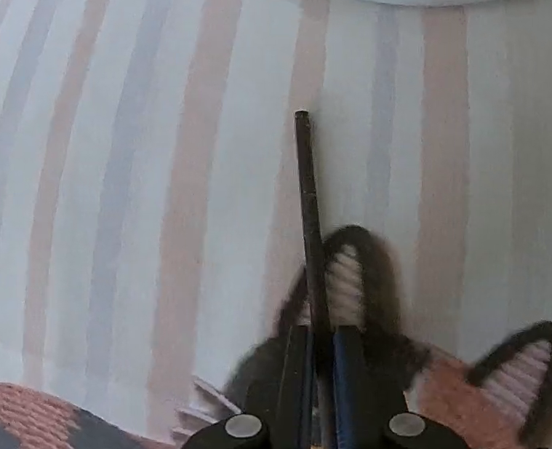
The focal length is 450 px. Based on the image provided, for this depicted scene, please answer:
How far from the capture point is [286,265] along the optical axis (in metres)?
0.14

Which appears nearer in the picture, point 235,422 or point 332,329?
point 235,422

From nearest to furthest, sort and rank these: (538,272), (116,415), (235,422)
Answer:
(235,422), (538,272), (116,415)

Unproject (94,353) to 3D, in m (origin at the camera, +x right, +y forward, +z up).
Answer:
(-0.068, 0.152, -0.047)

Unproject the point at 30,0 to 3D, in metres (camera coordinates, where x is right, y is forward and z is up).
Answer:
(-0.132, 0.188, 0.116)

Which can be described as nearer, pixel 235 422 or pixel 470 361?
pixel 235 422

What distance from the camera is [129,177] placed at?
157mm

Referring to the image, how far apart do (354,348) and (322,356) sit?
0.72 inches

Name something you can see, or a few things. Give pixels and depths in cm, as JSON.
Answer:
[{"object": "striped cat-print mat", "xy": [61, 163], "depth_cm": 16.6}, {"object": "thin black chopstick", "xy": [311, 207], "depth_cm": 13.6}]

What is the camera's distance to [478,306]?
0.411 feet

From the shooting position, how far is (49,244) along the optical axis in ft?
0.53

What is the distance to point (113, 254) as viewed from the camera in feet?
0.51

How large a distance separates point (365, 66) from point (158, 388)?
131 mm

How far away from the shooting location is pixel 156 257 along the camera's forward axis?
15.1 centimetres

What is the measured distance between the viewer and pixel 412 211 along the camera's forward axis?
0.13m

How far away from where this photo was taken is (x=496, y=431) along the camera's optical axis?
11.7 cm

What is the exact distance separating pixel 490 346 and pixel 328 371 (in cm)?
5.1

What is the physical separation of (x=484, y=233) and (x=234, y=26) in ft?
0.38
